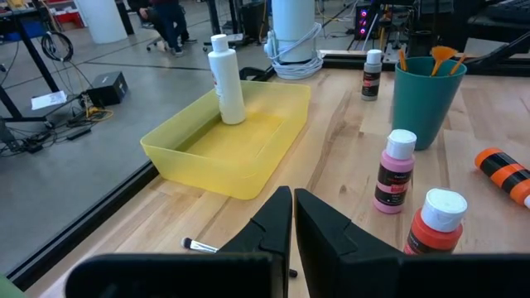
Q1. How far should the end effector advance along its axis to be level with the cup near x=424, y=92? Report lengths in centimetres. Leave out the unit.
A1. 26.4

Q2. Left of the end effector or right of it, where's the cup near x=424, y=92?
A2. right

